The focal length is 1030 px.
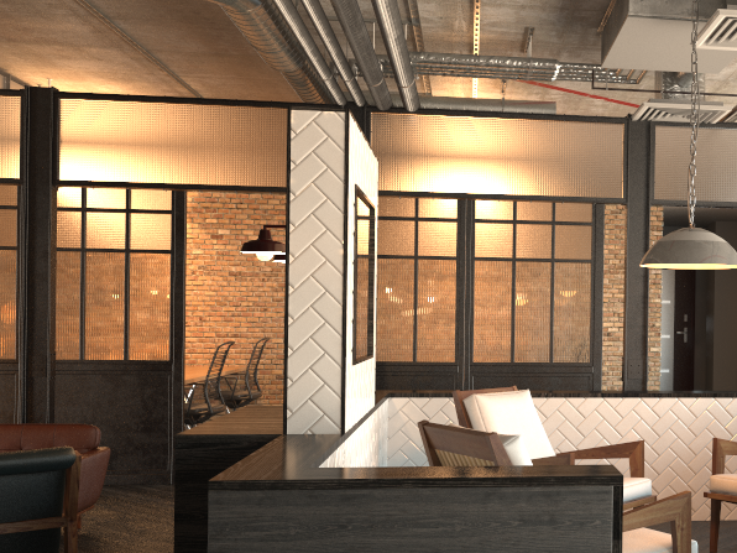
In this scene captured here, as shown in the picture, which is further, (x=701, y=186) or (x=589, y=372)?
(x=589, y=372)

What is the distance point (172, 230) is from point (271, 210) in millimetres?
3773

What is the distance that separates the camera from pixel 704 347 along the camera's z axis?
14.2m

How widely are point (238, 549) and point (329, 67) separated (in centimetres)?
446

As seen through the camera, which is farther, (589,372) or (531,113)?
(589,372)

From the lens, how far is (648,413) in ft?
20.8

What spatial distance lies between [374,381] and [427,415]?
1.07 m

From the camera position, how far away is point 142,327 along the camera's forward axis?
8484 mm

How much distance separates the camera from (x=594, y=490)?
2972mm

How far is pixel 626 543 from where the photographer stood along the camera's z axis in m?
3.78

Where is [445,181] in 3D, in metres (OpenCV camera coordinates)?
(0.54, -0.66, 7.26)

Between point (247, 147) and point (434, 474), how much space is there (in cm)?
465

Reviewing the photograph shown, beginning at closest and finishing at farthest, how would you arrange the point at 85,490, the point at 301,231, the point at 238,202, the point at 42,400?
the point at 301,231 → the point at 85,490 → the point at 42,400 → the point at 238,202

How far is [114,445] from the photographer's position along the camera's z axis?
847 centimetres

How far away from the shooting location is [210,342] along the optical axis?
1221cm

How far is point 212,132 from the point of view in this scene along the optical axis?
742cm

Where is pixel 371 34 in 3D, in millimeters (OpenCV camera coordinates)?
(42, -1546, 6883)

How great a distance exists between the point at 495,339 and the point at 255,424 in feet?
12.8

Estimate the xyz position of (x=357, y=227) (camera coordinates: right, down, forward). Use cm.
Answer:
(-3, -22, 470)

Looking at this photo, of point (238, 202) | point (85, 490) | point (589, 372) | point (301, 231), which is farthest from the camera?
point (238, 202)

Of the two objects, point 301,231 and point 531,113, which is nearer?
point 301,231

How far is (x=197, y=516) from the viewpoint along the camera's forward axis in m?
4.27

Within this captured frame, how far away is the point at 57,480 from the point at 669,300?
37.0 ft
